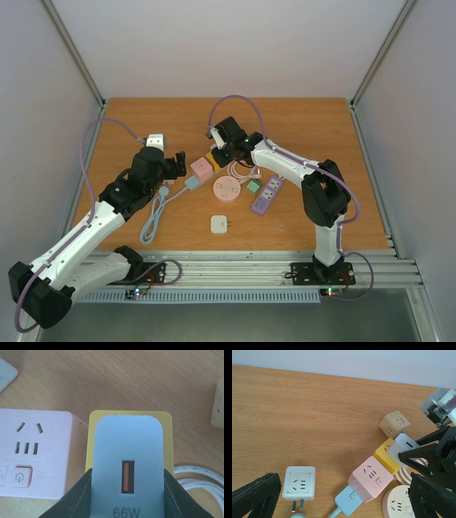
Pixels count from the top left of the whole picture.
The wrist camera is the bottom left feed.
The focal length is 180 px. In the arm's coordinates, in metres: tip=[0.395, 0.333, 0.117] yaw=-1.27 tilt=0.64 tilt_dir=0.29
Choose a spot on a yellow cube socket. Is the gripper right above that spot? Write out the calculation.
Yellow cube socket: at (167, 420)
Where the gripper would land: (127, 478)
Gap right in the image ≈ 0.028 m
Gap up in the image ≈ 0.035 m
Image right, in the arm's axes = (cos(yaw), sin(yaw)) = (cos(-1.27), sin(-1.27)) = (0.296, -0.955)
Image up, in the arm's axes = (-sin(yaw), cos(yaw)) = (0.955, 0.296)
Move = gap right × image right + gap up × image up = 0.028 × (0.296, -0.955) + 0.035 × (0.955, 0.296) = (0.042, -0.016) m
Goal = tip + move = (0.395, 0.333) + (0.042, -0.016) = (0.437, 0.317) m
Length of the move = √(0.042² + (-0.016)²) = 0.045 m
Lined up (within 0.02 m)? 0.045 ≥ 0.02, so no
